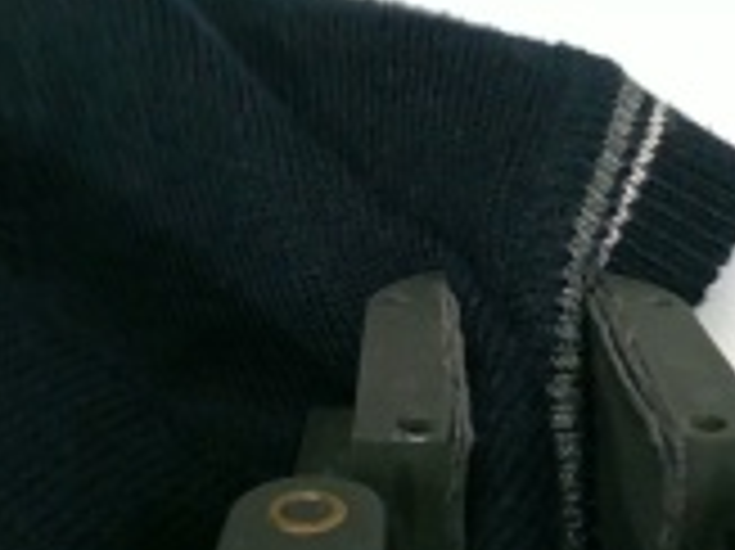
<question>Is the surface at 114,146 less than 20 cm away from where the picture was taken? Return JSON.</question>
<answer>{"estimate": true}</answer>
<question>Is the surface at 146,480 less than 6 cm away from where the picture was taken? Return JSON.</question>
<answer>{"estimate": false}</answer>
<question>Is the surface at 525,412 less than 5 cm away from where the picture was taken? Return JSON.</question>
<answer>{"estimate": false}</answer>
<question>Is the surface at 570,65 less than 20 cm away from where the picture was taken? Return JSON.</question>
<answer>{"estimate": true}</answer>
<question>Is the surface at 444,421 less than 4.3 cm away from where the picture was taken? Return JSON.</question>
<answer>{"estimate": false}</answer>
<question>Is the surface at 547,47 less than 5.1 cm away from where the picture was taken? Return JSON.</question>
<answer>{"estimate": false}</answer>
